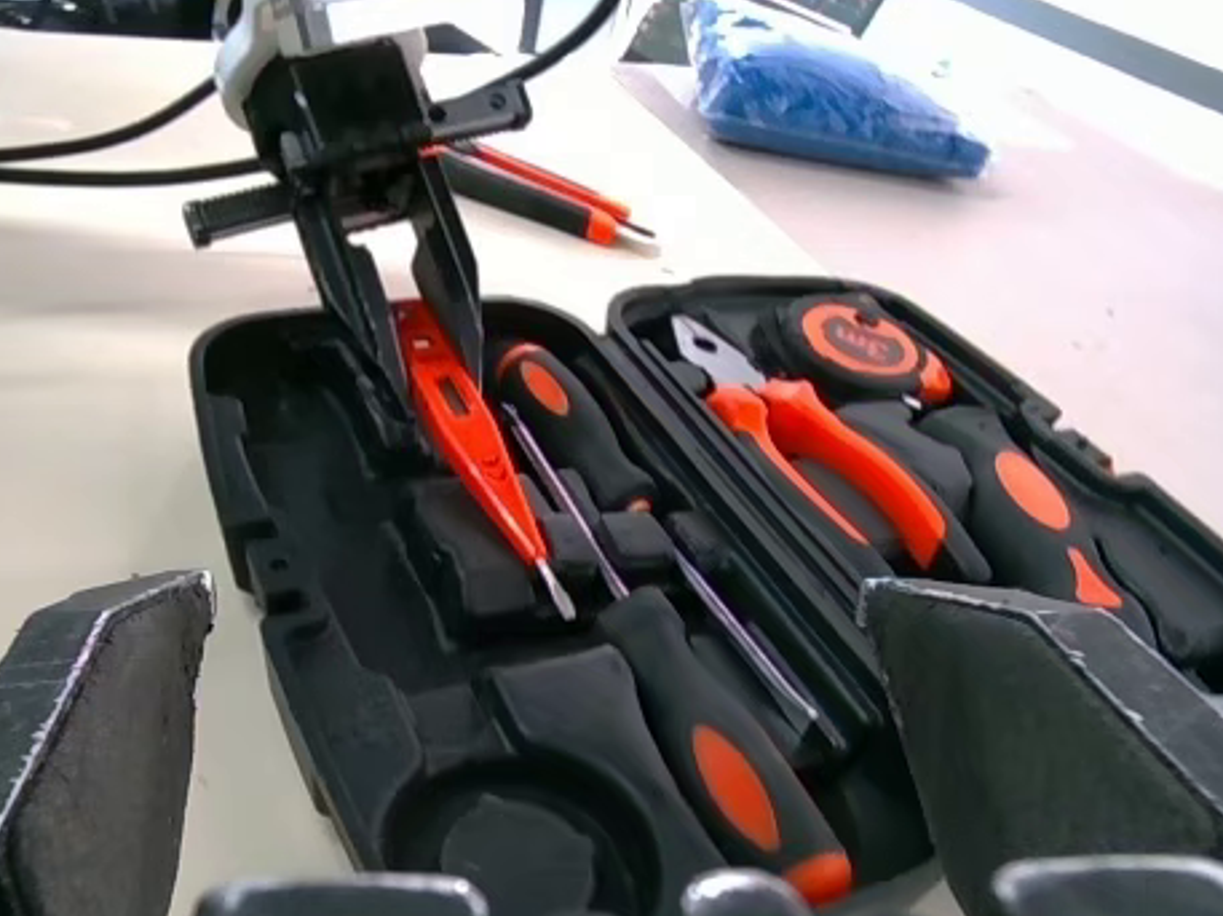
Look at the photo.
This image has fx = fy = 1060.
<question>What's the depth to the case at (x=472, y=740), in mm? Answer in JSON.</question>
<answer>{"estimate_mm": 242}</answer>
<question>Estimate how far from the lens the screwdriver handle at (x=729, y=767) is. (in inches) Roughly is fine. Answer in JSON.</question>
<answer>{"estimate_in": 9}</answer>
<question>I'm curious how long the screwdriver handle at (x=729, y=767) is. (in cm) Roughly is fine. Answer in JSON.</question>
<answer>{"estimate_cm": 9}</answer>
